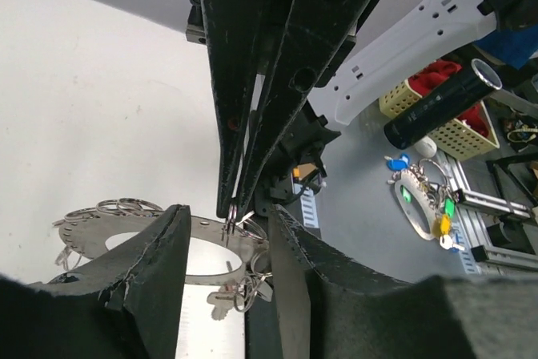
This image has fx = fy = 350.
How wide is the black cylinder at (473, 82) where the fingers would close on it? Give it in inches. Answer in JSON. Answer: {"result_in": 2.6}
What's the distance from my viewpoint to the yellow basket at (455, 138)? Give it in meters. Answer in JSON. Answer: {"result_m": 0.774}
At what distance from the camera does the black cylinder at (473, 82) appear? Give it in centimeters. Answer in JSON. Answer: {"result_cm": 59.6}
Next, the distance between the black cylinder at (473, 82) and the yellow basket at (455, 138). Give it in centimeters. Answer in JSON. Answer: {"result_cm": 21.1}
